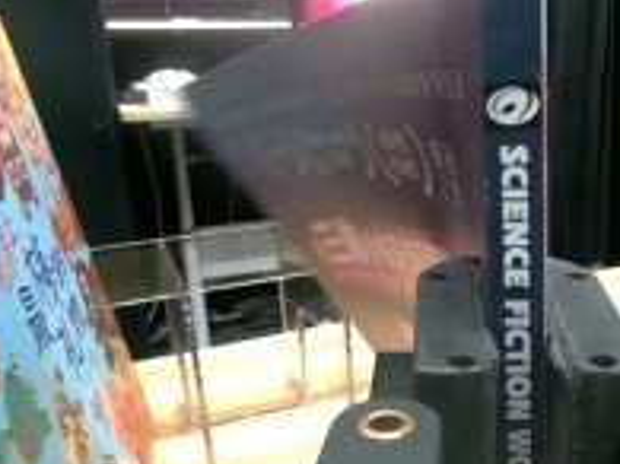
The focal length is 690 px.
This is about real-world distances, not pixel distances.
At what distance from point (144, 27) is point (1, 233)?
5.349 ft

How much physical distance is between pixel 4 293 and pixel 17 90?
0.555 feet

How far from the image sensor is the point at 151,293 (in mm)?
476

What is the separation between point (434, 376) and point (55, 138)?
1.733m

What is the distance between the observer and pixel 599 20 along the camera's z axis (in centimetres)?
250.4

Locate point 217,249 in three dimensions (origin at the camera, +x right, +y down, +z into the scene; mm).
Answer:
(-58, 12, 474)

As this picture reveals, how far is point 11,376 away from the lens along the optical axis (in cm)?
24.0

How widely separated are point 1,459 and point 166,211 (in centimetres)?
185.5

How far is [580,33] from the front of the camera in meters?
2.497

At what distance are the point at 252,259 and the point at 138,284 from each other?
0.245 feet

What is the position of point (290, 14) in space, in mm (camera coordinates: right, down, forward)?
(-39, -576, 1915)

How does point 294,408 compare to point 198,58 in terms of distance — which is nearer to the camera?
point 294,408

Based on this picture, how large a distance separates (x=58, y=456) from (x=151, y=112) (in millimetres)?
1274

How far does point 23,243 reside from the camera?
0.312m

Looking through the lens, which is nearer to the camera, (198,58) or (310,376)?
(310,376)

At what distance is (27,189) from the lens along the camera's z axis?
0.348 meters

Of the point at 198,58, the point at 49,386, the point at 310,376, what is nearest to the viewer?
the point at 49,386

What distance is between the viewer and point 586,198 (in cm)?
266.4

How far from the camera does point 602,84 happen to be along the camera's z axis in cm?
256.2

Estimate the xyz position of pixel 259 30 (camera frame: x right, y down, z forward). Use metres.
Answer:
(-0.122, -0.529, 1.909)

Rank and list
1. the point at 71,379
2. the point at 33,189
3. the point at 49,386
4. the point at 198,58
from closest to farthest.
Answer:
the point at 49,386 < the point at 71,379 < the point at 33,189 < the point at 198,58

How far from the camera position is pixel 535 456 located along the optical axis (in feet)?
0.269
